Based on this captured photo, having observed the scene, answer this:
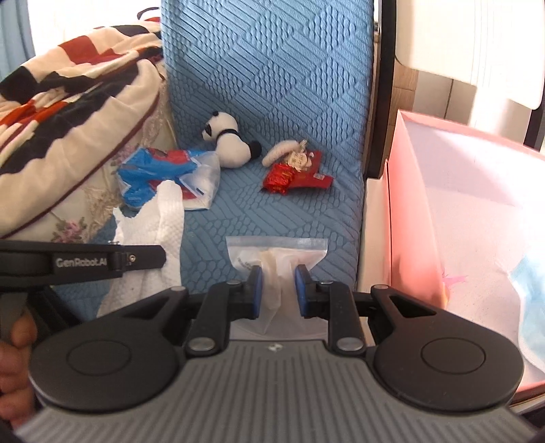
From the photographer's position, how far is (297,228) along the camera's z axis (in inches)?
12.19

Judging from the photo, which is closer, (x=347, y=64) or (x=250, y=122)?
(x=347, y=64)

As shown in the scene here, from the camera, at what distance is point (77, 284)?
0.826ft

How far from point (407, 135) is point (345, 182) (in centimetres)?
14.3

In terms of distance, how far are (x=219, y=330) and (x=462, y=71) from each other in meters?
0.42

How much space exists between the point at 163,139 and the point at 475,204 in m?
0.57

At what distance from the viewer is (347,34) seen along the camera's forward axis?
0.28 metres

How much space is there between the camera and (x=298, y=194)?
0.36 metres

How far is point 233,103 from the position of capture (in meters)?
0.42

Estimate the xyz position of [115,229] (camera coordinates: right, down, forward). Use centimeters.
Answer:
(-24.2, 3.0, 32.5)

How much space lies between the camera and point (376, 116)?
338mm

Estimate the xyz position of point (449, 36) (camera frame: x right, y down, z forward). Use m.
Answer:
(0.246, -0.246, 0.231)

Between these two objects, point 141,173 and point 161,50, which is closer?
point 141,173

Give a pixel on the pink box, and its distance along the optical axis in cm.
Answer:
(409, 212), 20.2 cm

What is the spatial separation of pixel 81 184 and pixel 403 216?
1.346 feet

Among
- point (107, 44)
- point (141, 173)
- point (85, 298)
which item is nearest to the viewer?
point (85, 298)

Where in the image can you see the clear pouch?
(276, 251)

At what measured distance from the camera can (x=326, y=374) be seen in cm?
4.6

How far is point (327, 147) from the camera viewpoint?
0.41 metres
